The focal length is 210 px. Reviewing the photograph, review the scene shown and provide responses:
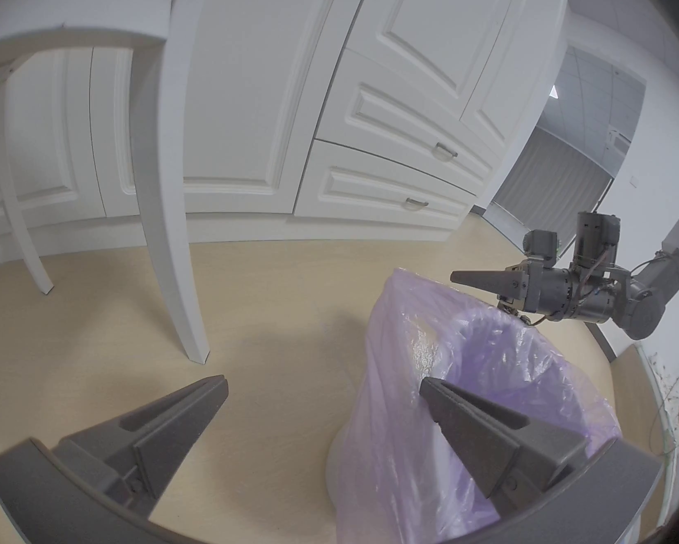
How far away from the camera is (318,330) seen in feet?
1.263

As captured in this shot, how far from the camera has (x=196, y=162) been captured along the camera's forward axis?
11.93 inches

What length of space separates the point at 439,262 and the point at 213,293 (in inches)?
29.97

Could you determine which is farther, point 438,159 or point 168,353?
point 438,159

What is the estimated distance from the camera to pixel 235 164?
13.50 inches

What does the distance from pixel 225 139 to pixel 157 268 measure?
0.286 meters

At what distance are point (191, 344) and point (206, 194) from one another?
0.287 meters

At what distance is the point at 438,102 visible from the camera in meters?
0.420

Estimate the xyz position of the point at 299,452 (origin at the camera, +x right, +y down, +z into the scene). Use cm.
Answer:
(-4.9, 23.9, 22.4)

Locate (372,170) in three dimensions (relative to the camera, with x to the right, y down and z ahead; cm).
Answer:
(8.5, -25.1, 49.8)

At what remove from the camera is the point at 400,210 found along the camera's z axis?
2.138 feet

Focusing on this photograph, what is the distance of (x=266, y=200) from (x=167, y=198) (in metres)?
0.340

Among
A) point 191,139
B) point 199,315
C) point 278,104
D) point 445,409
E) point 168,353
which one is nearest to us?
point 445,409

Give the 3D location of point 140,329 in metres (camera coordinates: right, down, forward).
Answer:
(-0.315, 0.091, 0.246)

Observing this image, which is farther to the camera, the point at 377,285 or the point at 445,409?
the point at 377,285

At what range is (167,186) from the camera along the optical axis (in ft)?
0.341

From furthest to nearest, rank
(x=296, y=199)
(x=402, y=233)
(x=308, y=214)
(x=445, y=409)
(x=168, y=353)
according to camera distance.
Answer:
(x=402, y=233)
(x=308, y=214)
(x=296, y=199)
(x=168, y=353)
(x=445, y=409)

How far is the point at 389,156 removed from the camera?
0.486 metres

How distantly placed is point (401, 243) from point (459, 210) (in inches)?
12.28

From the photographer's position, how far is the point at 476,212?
6.963 ft

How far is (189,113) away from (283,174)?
211 mm

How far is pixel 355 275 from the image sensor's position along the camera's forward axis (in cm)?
54.5

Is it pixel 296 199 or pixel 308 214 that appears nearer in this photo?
pixel 296 199
